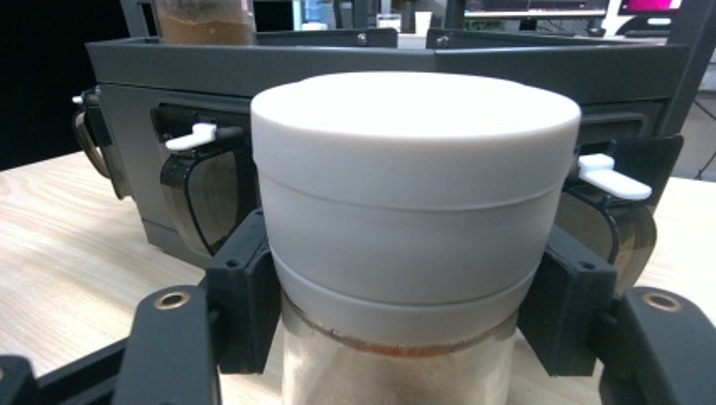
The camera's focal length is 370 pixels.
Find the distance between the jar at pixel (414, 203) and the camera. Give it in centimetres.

Roughly 5.3 cm from the viewpoint.

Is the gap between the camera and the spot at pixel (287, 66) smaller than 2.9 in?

No.

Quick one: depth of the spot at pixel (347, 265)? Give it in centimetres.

The camera is 6.1 cm from the spot at pixel (347, 265).

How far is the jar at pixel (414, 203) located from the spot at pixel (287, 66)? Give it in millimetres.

It's about 118 mm.

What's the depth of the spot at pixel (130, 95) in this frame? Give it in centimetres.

The camera is 21.0 cm from the spot at pixel (130, 95).

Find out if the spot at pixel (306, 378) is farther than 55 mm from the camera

Yes.

